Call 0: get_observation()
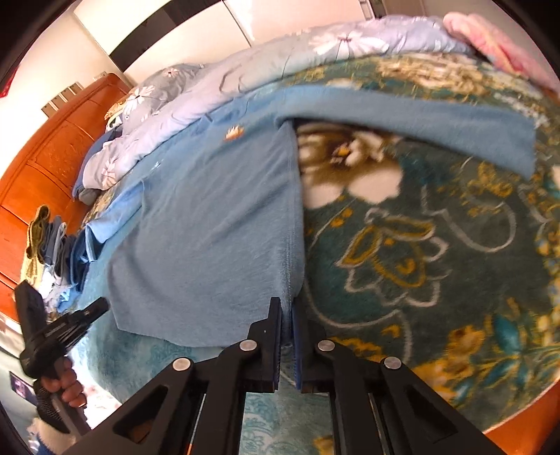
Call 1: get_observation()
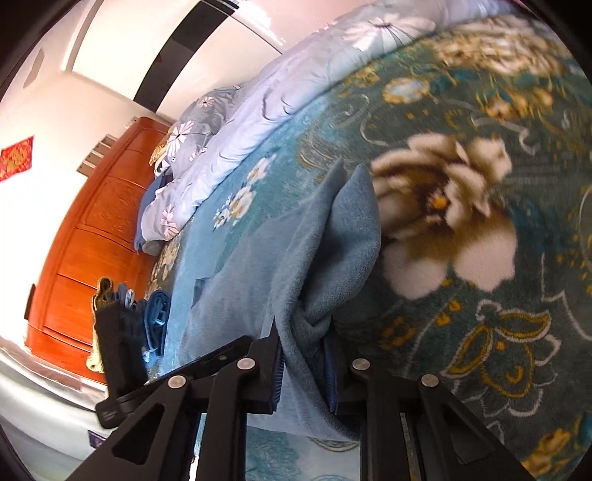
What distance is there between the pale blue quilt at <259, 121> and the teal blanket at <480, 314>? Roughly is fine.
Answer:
Approx. 22 in.
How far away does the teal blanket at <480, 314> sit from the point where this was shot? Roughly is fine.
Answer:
Approx. 4 in.
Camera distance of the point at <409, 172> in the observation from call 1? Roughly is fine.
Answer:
Approx. 7 in.
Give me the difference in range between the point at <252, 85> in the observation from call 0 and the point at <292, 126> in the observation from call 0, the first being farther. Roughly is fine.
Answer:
Approx. 7 in.
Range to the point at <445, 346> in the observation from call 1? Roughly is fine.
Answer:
Approx. 5 in.
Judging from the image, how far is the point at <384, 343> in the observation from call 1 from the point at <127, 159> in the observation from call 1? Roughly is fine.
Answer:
Approx. 64 in.
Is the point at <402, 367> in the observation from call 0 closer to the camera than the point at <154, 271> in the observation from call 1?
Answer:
Yep.
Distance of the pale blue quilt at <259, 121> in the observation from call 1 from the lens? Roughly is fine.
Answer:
Approx. 18 in.
